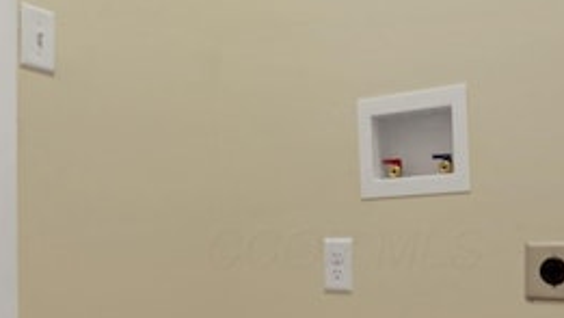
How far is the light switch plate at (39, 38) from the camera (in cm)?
119.7
